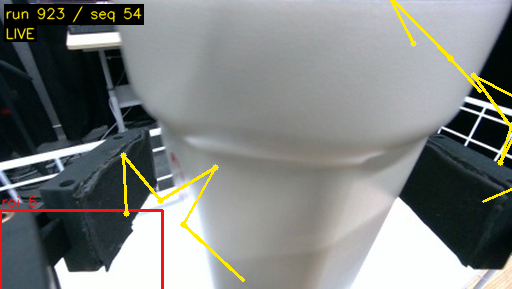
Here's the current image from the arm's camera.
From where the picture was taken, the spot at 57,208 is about 6 cm away.
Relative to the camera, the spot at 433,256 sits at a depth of 15 cm.
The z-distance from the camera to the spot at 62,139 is 180 cm.
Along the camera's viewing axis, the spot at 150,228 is 17 cm out.
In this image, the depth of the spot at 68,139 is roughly 179 cm.
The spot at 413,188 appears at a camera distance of 8 cm.
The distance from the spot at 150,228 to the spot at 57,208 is 11 cm.
